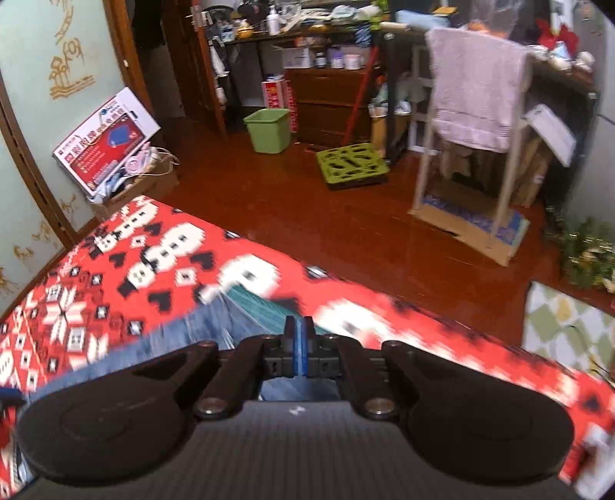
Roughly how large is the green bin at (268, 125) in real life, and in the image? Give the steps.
Actual size ≈ 24.4 cm
Opposite edges: (249, 132), (290, 129)
Size in pixels = √((290 − 249)² + (132 − 129)²) = 41 px
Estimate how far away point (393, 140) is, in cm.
131.9
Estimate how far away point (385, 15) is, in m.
0.994
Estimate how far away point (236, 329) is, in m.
0.262
